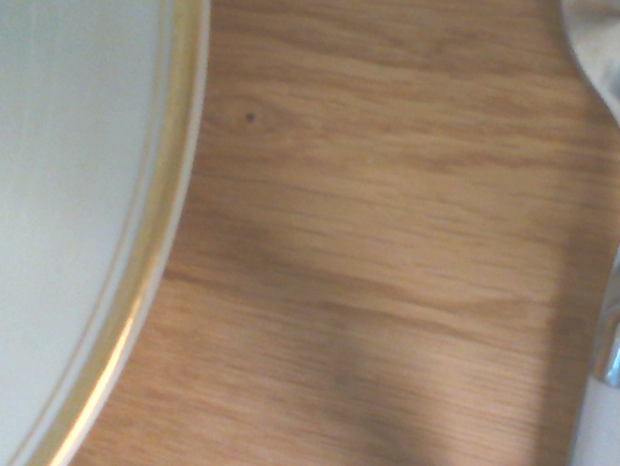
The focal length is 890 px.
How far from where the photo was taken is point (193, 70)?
126 mm

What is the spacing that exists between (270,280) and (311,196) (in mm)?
16

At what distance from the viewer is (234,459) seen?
0.160 metres

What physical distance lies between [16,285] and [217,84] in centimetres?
4.7

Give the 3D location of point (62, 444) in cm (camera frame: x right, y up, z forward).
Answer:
(-3.5, -3.0, 13.3)

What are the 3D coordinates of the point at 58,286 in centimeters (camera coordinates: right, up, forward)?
(-3.6, -0.7, 13.1)

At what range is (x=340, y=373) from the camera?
0.156 metres

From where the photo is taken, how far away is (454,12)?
14.7 cm

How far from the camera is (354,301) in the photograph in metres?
0.155

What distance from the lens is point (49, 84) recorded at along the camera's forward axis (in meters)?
0.131

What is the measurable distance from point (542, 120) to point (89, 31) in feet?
0.241

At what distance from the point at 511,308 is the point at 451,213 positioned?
1.9 cm

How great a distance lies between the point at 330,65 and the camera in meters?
0.151

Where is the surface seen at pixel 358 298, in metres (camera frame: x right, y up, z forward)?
(0.008, -0.011, 0.155)

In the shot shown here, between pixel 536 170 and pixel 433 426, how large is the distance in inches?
1.87

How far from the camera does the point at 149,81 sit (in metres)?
0.126

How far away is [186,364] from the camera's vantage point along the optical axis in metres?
0.160
